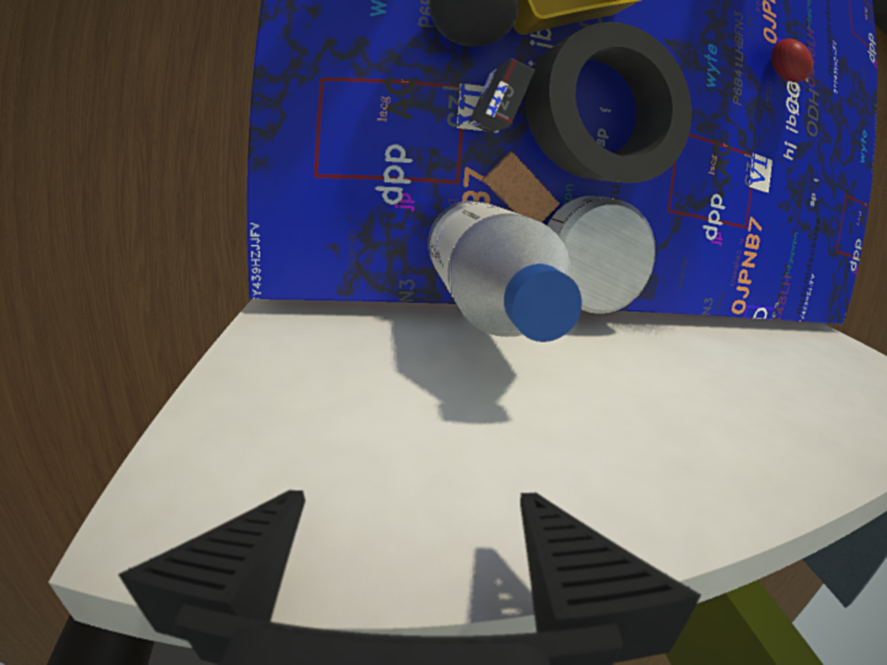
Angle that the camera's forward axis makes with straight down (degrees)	22°
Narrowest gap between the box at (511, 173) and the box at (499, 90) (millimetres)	20 mm
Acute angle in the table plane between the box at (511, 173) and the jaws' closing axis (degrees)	46°
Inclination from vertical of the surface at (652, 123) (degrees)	0°
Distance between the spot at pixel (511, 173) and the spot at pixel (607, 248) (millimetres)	85 mm
